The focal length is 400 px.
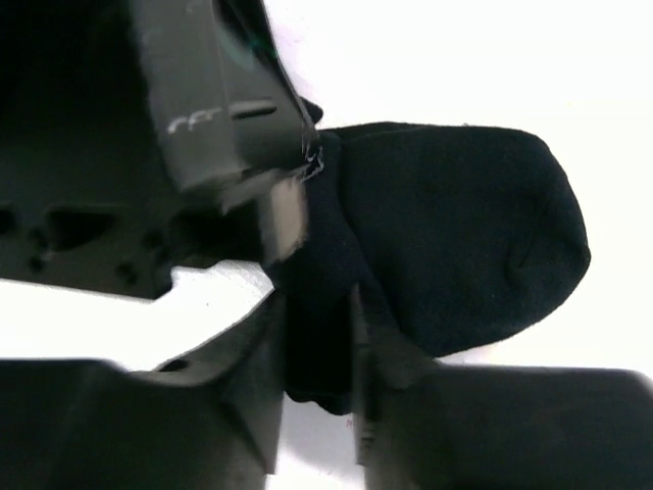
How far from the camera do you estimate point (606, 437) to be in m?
0.03

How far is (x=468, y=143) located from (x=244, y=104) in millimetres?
89

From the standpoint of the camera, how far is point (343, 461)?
156mm

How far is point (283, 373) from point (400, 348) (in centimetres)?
4.5

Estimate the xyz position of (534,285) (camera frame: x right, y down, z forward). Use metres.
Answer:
(0.071, 0.015, 0.141)

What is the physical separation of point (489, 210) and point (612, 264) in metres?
0.06

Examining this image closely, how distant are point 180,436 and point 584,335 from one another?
16.0 cm

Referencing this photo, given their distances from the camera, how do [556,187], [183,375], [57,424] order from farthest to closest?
[556,187], [183,375], [57,424]

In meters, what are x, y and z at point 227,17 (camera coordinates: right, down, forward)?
(-0.023, -0.048, 0.085)

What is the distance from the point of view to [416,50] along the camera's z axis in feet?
0.51

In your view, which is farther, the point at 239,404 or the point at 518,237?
the point at 518,237

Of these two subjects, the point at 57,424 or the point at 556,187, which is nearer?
the point at 57,424

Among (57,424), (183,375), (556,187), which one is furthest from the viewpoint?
(556,187)

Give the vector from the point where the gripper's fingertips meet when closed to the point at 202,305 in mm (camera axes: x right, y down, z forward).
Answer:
(-46, 6, 6)

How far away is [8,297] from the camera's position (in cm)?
15.4

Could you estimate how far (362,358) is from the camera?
3.24 inches

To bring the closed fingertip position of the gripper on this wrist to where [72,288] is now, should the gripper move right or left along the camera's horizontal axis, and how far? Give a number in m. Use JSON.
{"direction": "left", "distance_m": 0.034}

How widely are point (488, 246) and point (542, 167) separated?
3.4cm

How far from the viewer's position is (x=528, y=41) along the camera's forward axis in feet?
0.51

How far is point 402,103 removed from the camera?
0.508 feet

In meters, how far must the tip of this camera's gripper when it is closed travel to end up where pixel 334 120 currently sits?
0.07

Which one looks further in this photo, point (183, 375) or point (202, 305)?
point (202, 305)

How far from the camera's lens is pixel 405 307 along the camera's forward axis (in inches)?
5.68

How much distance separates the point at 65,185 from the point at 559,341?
170mm

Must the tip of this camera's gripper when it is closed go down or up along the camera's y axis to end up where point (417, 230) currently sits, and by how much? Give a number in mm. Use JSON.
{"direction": "up", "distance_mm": 23}

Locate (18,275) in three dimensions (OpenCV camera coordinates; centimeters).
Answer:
(-4.9, 0.5, 6.2)

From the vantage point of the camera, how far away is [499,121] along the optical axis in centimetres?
15.5
